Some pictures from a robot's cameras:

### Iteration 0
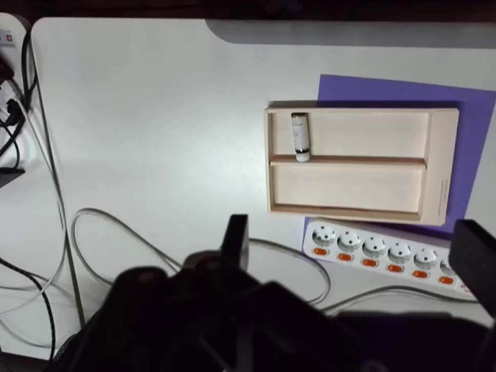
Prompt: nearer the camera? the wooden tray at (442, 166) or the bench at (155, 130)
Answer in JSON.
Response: {"answer": "wooden tray"}

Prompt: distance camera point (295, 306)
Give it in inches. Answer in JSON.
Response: {"answer_in": 3.5}


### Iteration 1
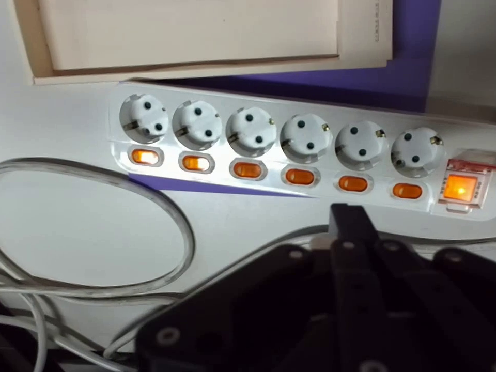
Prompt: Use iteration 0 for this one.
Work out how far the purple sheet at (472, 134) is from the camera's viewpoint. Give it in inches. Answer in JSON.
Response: {"answer_in": 21.6}


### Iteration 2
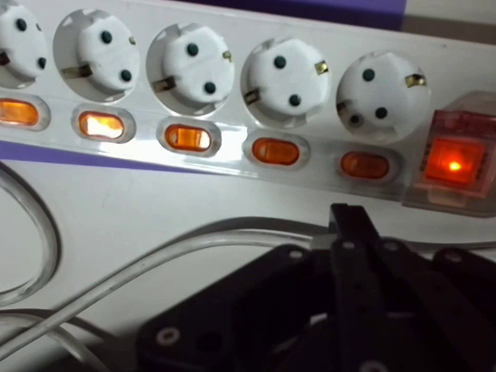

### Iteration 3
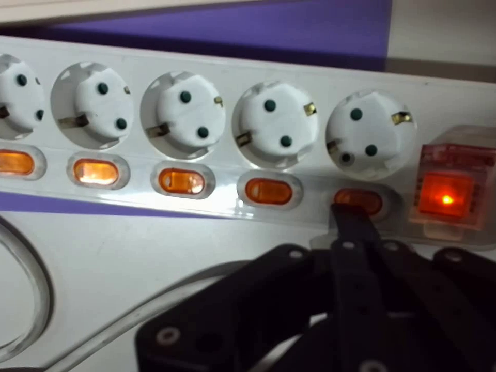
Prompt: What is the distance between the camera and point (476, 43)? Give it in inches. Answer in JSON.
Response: {"answer_in": 7.2}

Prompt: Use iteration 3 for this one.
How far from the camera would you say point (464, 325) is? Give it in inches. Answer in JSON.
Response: {"answer_in": 3.1}

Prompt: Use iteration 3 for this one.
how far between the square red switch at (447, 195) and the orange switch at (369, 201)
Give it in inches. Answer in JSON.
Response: {"answer_in": 1.4}

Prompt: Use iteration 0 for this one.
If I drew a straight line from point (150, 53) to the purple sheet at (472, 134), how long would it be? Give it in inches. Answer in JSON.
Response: {"answer_in": 20.6}

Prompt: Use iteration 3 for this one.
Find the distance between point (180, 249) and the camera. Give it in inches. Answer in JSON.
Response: {"answer_in": 9.2}

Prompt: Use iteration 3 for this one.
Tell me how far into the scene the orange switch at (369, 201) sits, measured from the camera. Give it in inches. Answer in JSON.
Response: {"answer_in": 6.7}

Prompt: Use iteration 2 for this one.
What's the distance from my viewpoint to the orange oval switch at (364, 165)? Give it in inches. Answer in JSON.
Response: {"answer_in": 6.8}

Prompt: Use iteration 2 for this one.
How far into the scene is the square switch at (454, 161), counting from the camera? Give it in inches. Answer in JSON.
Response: {"answer_in": 6.5}

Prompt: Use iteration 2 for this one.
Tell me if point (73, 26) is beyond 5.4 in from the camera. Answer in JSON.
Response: {"answer": true}

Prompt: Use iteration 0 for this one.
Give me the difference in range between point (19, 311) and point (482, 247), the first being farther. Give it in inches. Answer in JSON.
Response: {"answer_in": 31.3}

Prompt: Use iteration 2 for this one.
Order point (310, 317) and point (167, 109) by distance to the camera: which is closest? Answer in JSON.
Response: {"answer": "point (310, 317)"}

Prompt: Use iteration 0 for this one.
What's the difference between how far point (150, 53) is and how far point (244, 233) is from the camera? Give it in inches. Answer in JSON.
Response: {"answer_in": 19.6}

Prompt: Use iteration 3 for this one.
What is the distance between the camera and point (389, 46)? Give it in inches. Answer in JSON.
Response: {"answer_in": 7.5}

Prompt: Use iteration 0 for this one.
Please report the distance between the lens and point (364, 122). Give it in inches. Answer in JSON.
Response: {"answer_in": 22.8}

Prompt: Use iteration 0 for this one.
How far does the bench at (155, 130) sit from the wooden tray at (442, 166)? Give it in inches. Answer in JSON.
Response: {"answer_in": 18.9}

